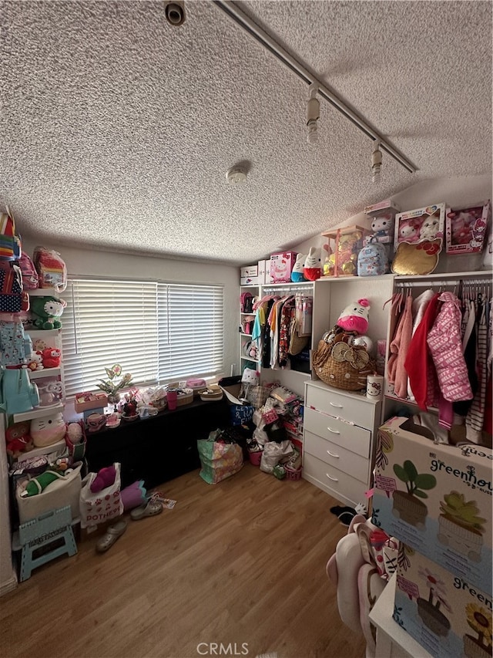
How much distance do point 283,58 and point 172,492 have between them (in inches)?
108

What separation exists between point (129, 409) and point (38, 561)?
3.27 feet

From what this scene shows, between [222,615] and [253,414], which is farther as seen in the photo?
[253,414]

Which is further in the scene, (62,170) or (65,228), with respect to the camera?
(65,228)

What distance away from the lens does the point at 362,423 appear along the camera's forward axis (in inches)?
74.9

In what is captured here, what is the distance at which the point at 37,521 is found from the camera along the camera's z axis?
1544 millimetres

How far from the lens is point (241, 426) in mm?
2660

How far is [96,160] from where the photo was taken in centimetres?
123

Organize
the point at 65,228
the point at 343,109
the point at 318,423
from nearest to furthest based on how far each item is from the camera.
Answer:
the point at 343,109, the point at 65,228, the point at 318,423

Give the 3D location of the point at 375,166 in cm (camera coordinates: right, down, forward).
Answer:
(62, -78, 122)

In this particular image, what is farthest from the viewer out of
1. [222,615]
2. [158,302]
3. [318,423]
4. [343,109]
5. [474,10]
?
[158,302]

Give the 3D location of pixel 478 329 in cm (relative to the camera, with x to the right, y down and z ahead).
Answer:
(131, 0, 143)

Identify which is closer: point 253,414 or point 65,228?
point 65,228

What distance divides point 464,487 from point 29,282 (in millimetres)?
2245

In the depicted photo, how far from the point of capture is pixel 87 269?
7.13ft

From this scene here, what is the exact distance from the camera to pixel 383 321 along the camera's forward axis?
211 centimetres

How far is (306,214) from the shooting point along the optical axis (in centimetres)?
205

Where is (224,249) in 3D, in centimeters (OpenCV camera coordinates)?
(-22, -78, 249)

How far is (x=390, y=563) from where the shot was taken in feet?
2.70

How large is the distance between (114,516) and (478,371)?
2495 millimetres

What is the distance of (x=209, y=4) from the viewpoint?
716mm

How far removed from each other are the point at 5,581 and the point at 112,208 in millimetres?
2227

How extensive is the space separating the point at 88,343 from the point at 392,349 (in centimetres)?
247
